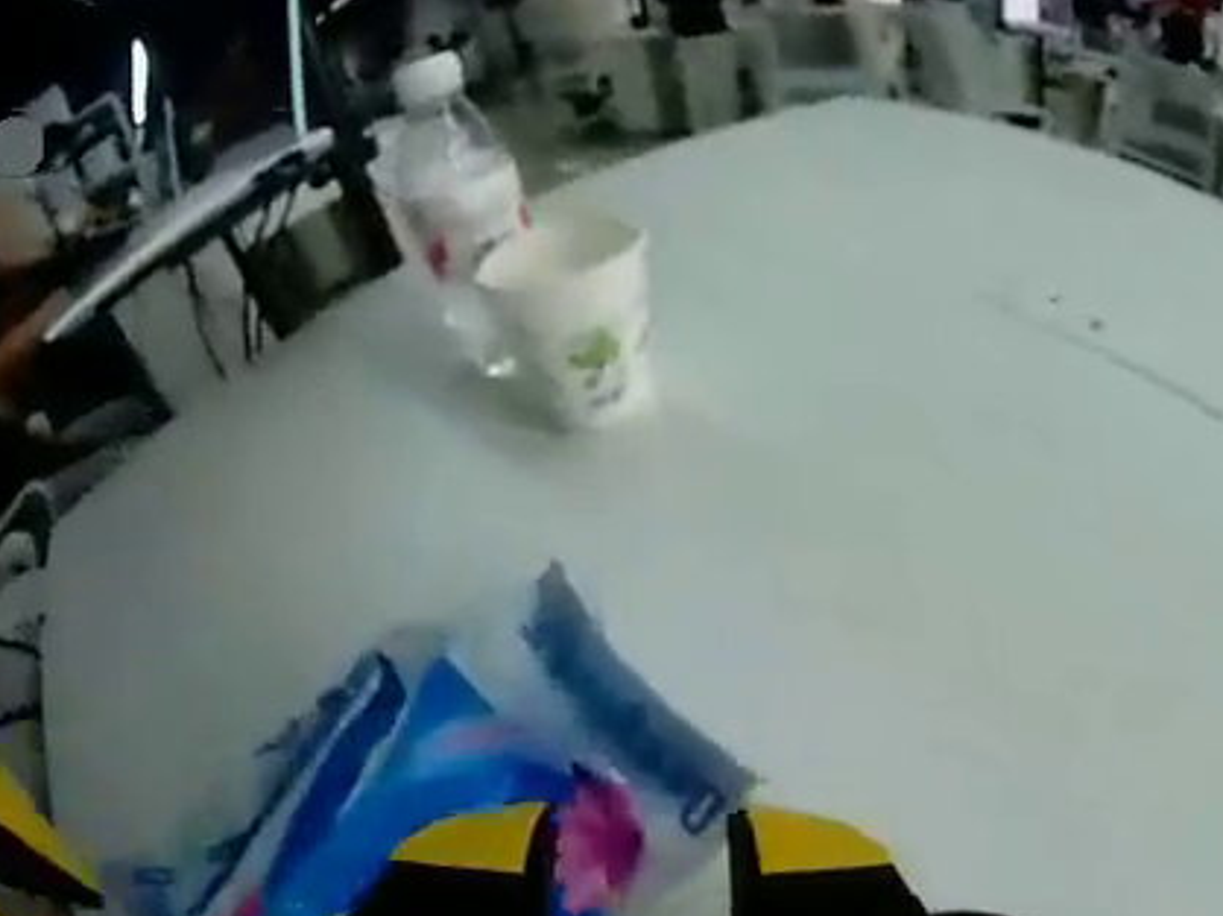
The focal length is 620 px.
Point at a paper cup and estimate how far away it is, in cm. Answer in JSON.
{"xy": [569, 282], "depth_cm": 22.1}
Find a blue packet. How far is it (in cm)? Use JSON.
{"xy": [299, 858], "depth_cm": 13.0}
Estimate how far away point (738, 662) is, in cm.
18.9
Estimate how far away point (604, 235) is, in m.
0.26
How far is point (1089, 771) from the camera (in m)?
0.14
